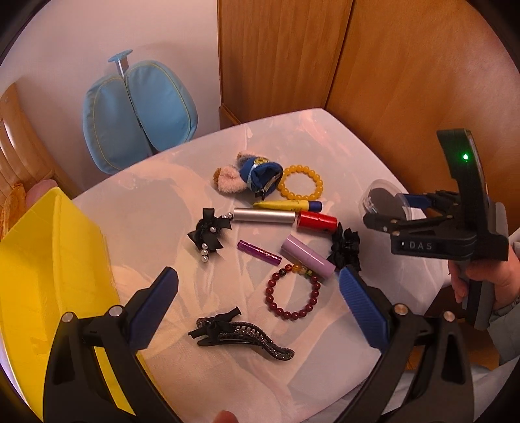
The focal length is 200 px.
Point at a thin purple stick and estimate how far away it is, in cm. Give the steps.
Location: (258, 252)
Endpoints: (237, 243), (280, 262)
Apparent size = sqrt((280 - 237)**2 + (262 - 243)**2) = 47 px
Actual size ~ 6.1 cm
Depth = focal length * actual size / apparent size = 200 * 6.1 / 47 = 26.0 cm
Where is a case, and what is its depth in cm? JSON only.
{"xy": [386, 203], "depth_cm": 20.1}
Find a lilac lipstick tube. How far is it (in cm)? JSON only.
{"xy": [307, 257], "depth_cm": 23.9}
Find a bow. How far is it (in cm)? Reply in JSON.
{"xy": [240, 335], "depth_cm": 18.0}
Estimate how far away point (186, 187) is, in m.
0.304
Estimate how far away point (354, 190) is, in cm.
32.0
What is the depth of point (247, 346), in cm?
19.7
